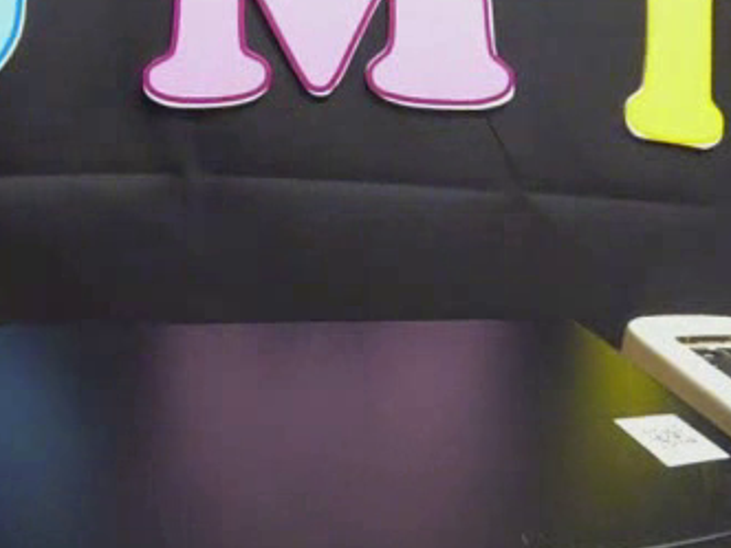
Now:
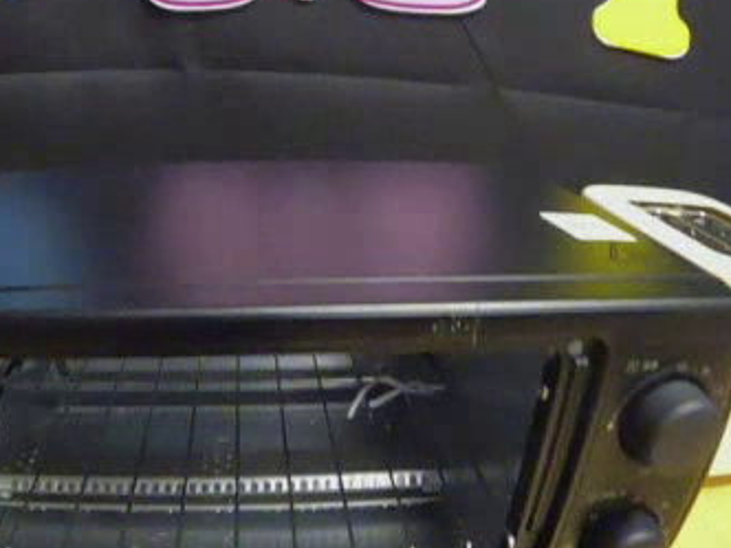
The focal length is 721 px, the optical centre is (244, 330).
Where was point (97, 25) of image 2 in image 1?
[90, 121]
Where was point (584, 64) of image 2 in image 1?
[615, 160]
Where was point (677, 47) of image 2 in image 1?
[710, 136]
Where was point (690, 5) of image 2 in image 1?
[724, 87]
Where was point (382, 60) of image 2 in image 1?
[400, 163]
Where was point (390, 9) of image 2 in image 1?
[411, 106]
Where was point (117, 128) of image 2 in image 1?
[112, 237]
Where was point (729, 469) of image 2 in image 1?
out of view
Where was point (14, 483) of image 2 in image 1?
out of view
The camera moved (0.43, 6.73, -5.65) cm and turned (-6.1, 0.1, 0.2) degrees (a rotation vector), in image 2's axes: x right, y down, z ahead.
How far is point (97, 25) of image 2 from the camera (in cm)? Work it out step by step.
Same point in image 1: (90, 121)
Lens distortion: too large to triangulate
Depth by eye ≈ 64.6 cm
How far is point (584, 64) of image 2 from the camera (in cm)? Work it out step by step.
Same point in image 1: (615, 160)
Lens distortion: too large to triangulate
Depth by eye ≈ 72.6 cm
